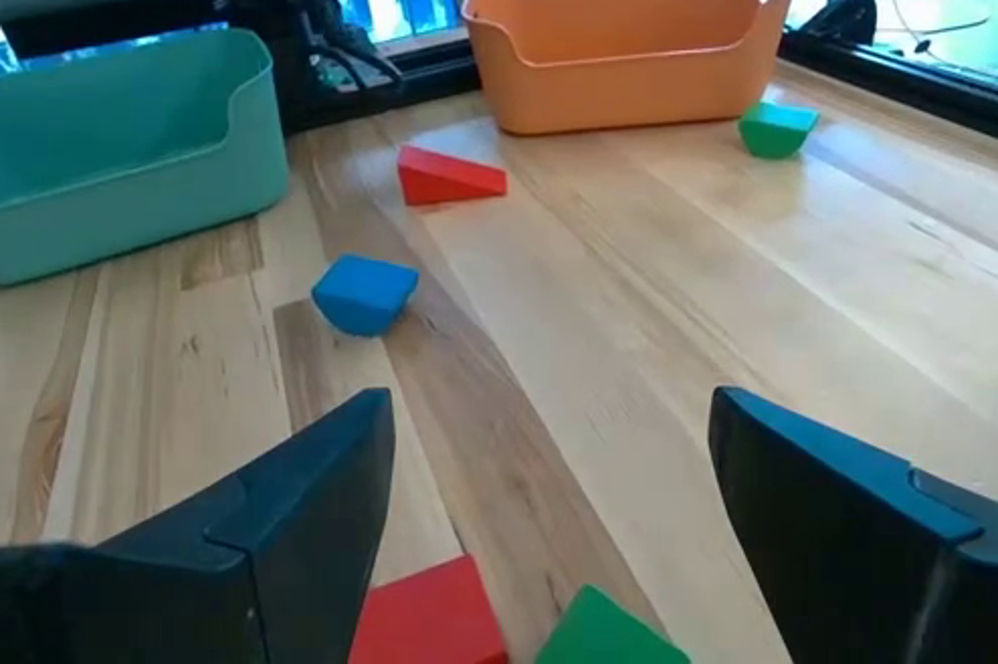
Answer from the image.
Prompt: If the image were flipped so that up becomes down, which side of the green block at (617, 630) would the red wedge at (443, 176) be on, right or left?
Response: Left.

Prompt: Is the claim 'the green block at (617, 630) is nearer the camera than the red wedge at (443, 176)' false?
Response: No.

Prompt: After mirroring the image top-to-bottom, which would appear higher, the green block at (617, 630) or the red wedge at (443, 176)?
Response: The green block.

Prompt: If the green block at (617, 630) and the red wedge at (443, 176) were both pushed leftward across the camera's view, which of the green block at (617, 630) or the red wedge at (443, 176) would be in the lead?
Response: The red wedge.

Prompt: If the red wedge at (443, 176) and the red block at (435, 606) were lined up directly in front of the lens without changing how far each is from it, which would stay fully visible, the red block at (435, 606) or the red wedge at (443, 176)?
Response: The red block.

